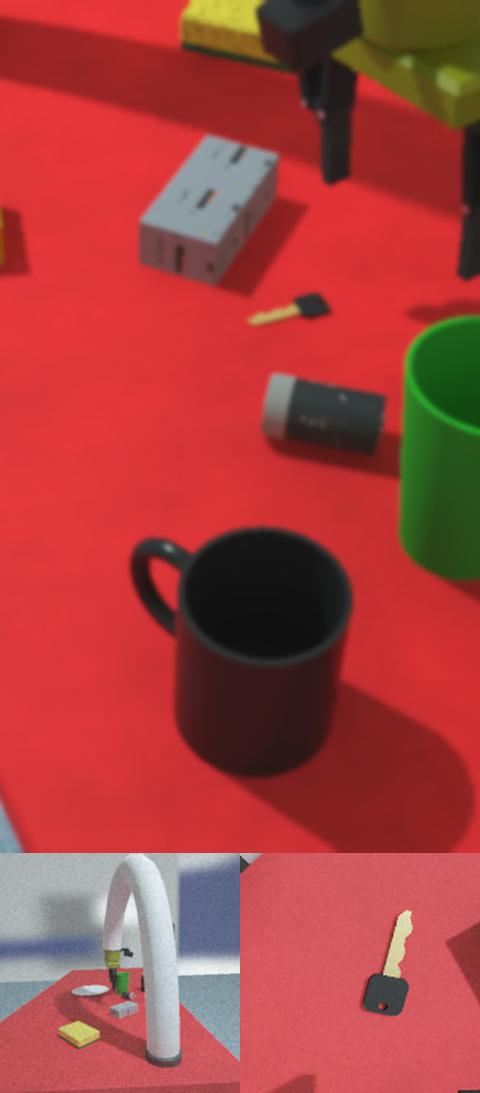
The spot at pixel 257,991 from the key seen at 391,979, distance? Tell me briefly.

It comes to 6.4 centimeters.

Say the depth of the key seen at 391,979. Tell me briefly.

The camera is 21.5 centimeters from the key seen at 391,979.

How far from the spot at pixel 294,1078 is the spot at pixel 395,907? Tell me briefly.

Around 9.8 centimeters.

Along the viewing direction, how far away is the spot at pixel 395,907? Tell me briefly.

Estimated at 21.1 centimeters.

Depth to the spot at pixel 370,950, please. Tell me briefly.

Roughly 21.3 centimeters.

